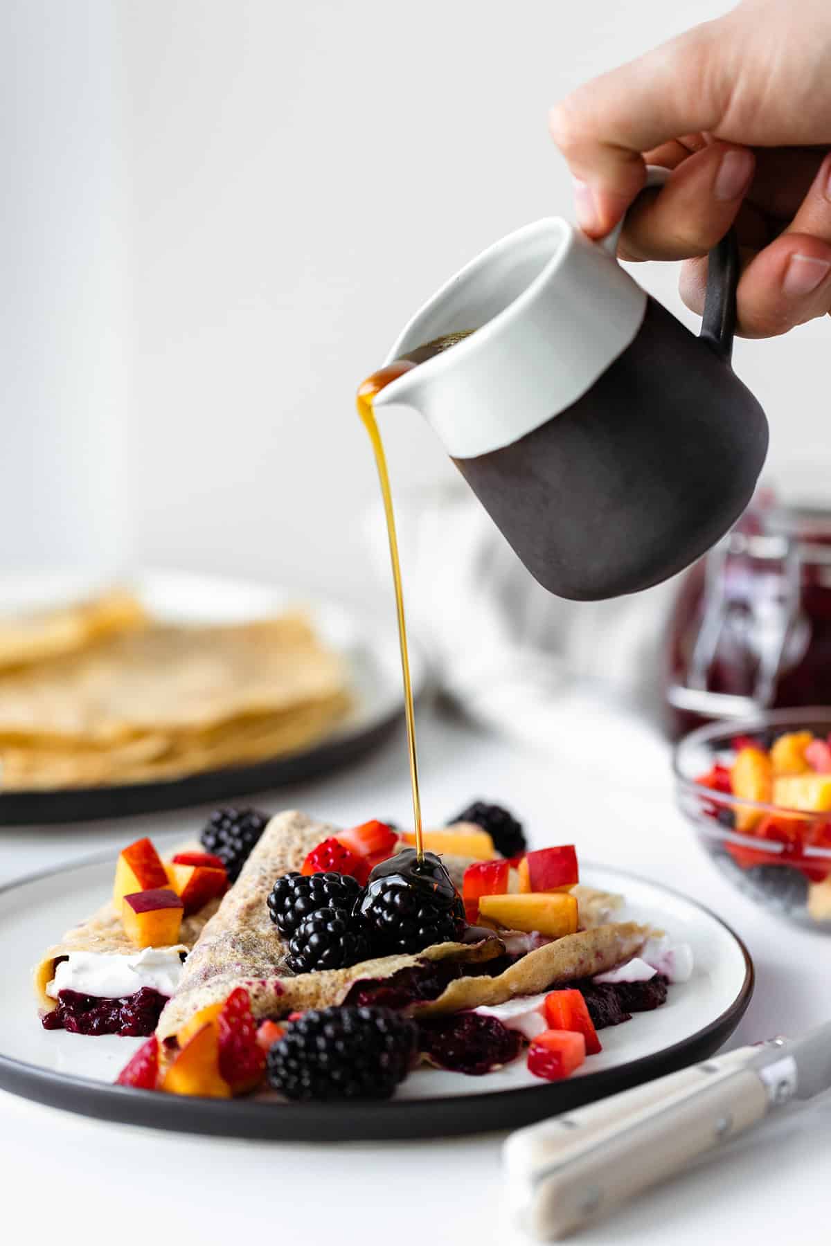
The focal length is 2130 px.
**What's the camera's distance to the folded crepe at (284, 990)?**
485 mm

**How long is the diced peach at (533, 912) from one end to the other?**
24 mm

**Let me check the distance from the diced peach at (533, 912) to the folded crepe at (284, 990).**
73 mm

